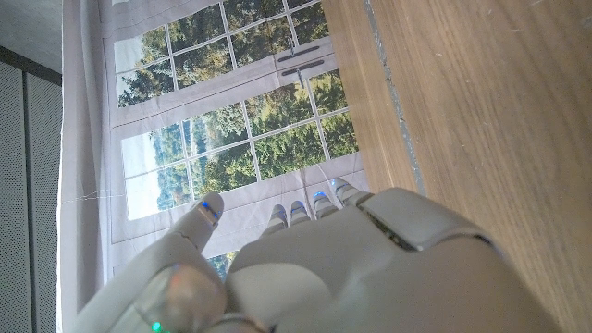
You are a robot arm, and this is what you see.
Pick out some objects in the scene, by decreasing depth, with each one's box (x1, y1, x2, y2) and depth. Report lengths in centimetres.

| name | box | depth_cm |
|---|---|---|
| window print curtain | [57, 0, 367, 328] | 64.4 |
| grey tape strip | [364, 0, 426, 196] | 29.7 |

